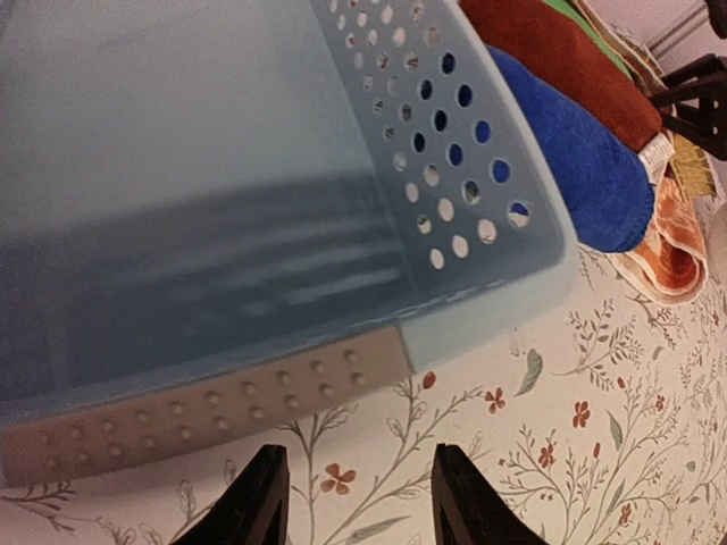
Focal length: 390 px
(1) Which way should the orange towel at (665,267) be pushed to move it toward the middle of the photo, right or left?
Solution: left
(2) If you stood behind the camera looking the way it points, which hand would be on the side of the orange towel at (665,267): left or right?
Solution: right
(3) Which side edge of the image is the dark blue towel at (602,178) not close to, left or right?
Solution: left
